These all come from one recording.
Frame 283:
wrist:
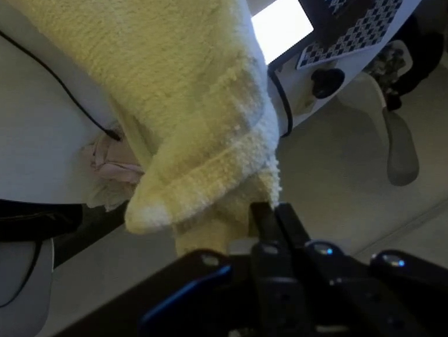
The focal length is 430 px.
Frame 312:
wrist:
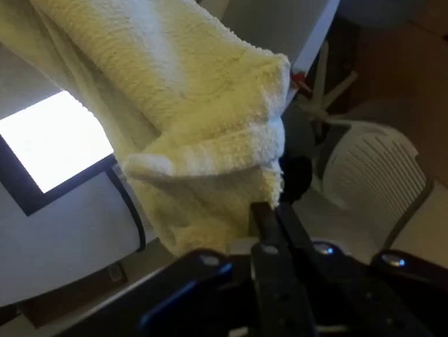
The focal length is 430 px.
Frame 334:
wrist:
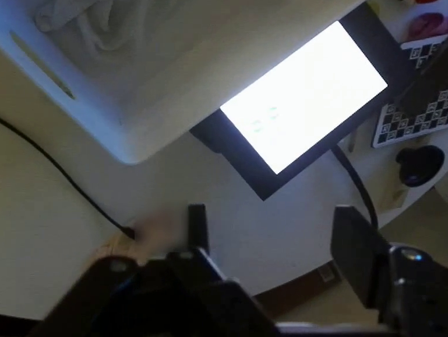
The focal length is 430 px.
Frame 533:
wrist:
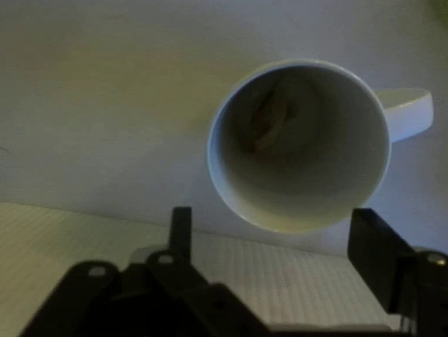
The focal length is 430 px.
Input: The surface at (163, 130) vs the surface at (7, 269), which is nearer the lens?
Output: surface at (7, 269)
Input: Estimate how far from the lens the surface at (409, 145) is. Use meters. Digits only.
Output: 0.299
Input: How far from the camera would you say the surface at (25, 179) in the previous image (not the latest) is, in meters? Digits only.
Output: 0.656
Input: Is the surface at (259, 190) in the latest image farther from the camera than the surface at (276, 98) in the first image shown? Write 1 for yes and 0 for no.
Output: 0
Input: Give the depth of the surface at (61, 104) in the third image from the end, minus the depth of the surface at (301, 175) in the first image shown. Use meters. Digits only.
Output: -1.530
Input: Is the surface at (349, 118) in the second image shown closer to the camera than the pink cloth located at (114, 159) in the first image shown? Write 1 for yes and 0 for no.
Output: 0
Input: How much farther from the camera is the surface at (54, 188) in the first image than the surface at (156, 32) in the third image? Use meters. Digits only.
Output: 0.481
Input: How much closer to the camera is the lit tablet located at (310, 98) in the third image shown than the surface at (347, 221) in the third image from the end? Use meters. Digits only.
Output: 1.318
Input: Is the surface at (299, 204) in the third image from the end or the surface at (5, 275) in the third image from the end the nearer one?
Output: surface at (5, 275) in the third image from the end
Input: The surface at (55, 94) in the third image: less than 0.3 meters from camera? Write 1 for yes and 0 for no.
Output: 0
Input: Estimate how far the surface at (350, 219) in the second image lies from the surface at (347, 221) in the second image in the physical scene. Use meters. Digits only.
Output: 0.014
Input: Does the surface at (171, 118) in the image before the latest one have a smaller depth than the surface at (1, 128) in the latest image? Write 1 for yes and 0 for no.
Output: 0
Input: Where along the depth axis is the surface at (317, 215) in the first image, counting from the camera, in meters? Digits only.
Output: 2.069
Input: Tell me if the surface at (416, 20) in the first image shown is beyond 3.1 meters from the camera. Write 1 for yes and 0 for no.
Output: 0
